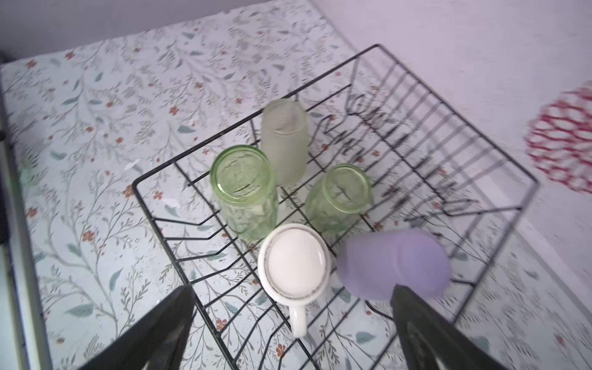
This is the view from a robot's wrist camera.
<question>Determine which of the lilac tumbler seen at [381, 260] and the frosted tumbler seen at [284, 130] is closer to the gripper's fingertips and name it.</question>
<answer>The lilac tumbler.</answer>
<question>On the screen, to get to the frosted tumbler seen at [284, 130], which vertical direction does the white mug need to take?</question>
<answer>Up.</answer>
